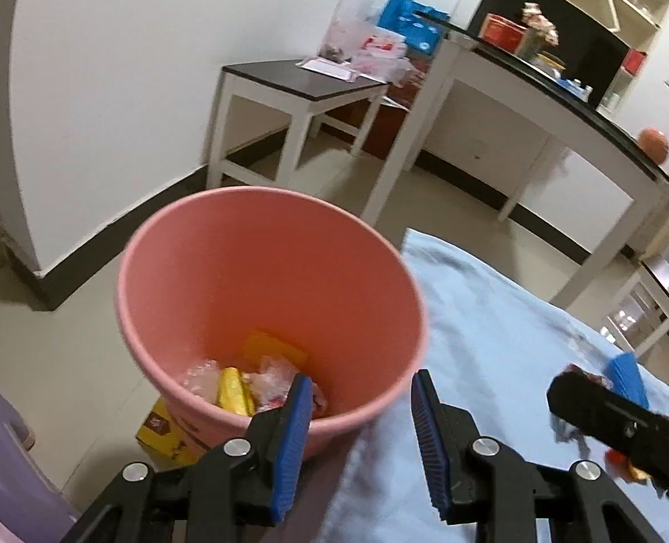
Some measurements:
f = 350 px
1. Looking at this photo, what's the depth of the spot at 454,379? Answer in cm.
25.3 cm.
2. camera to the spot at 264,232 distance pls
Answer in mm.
327 mm.
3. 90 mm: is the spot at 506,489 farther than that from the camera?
No.
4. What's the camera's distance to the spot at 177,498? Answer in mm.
62 mm.
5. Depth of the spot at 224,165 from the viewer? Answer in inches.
42.3 in.
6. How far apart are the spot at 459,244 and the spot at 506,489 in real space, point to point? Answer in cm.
149.7 cm.
